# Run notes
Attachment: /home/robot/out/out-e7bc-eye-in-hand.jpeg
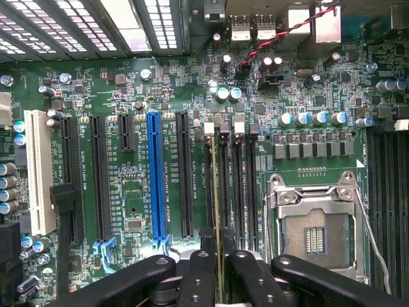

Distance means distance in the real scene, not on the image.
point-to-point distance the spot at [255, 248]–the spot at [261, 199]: 0.037 m
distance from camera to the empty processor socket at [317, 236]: 0.190 m
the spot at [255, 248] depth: 0.188 m
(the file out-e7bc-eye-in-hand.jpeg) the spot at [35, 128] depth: 0.170 m
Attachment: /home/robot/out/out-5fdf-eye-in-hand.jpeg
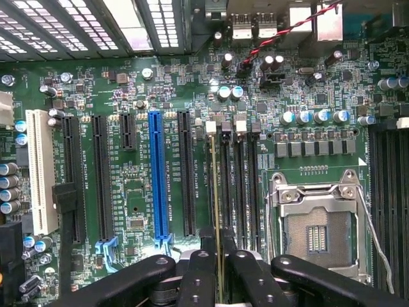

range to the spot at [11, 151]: 0.183 m
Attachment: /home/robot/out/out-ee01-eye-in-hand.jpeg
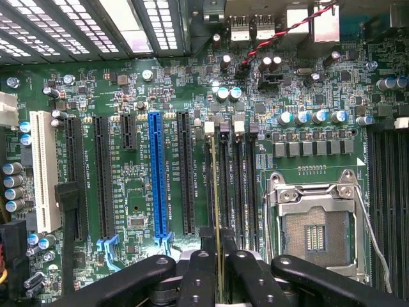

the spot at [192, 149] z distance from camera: 0.191 m
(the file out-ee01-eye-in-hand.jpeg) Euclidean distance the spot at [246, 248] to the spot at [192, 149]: 0.085 m
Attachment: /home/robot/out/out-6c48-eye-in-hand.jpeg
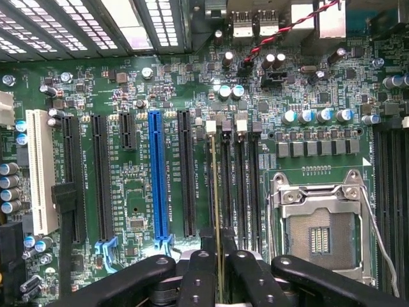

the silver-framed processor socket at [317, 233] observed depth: 0.185 m
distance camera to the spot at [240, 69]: 0.175 m
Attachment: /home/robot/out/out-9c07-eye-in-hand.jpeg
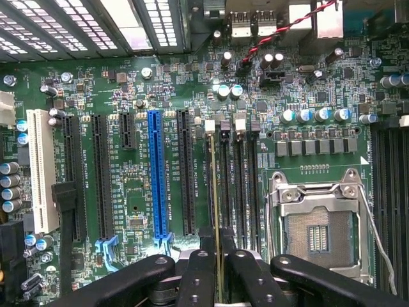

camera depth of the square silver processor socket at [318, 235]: 0.187 m
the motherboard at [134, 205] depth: 0.188 m
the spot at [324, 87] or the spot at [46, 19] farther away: The spot at [324, 87]
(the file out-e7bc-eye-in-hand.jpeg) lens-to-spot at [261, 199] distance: 0.190 m
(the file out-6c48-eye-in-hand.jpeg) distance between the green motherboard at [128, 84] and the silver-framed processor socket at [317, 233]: 0.178 m
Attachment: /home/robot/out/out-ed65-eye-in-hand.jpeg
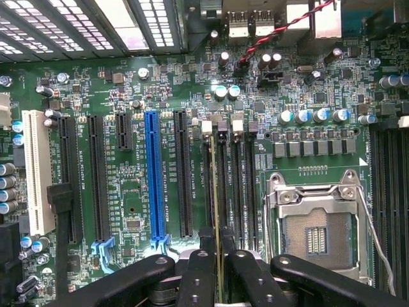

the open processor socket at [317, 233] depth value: 0.186 m
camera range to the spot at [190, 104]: 0.185 m
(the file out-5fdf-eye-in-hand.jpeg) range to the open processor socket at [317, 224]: 0.189 m
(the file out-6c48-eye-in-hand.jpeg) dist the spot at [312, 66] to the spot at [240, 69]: 0.056 m
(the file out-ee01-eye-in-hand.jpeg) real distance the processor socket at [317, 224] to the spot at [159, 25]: 0.176 m
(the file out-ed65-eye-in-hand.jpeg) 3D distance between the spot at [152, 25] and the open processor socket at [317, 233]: 0.180 m
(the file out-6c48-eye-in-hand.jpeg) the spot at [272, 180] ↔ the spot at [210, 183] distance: 0.045 m
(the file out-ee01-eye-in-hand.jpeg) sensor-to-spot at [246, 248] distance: 0.190 m
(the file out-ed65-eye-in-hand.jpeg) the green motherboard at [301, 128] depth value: 0.186 m
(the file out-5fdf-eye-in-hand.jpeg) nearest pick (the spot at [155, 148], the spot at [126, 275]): The spot at [126, 275]
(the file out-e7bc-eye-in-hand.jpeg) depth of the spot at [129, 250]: 0.187 m
